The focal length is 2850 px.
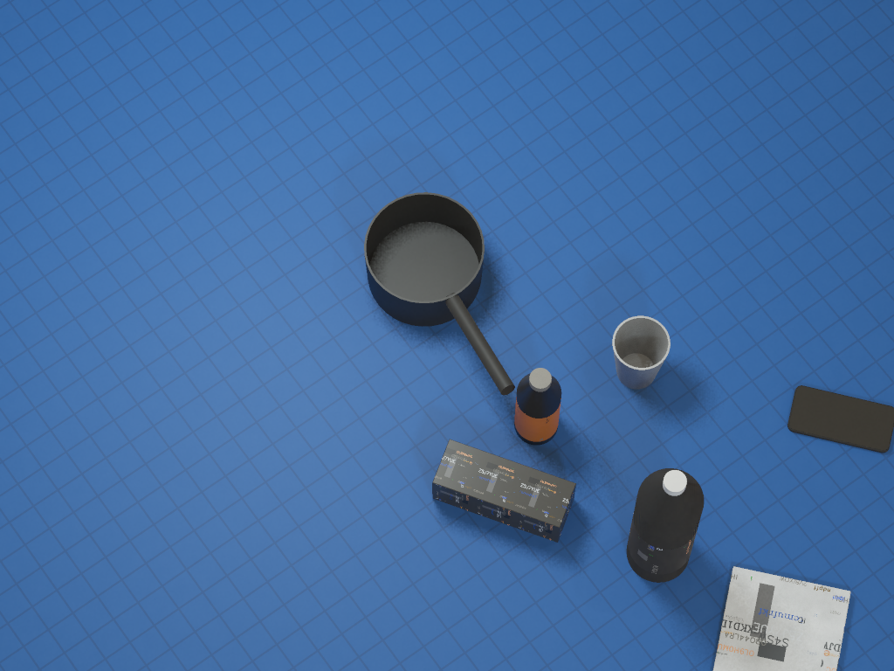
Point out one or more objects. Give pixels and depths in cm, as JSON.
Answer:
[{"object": "pot", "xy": [430, 268], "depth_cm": 410.3}]

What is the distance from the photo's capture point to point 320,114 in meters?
4.20

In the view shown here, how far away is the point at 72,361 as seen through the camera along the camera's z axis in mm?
4055

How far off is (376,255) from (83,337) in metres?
0.44

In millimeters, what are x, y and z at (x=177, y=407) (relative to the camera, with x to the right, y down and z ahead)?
(-381, 102, 4030)

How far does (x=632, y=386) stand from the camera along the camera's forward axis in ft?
13.22

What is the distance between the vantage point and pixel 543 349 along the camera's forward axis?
406.3cm

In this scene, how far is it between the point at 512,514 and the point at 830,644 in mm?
469

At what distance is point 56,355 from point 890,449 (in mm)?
1189

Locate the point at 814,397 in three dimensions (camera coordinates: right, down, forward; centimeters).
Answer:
(52.0, 8.7, 402.8)

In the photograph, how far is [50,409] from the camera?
158.60 inches

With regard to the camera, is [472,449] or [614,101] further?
[614,101]

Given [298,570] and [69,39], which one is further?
[69,39]

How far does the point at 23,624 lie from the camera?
391.4 centimetres

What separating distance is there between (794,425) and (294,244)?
762 millimetres

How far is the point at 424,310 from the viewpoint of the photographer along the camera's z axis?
13.169 ft

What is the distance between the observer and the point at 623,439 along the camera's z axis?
4013 millimetres
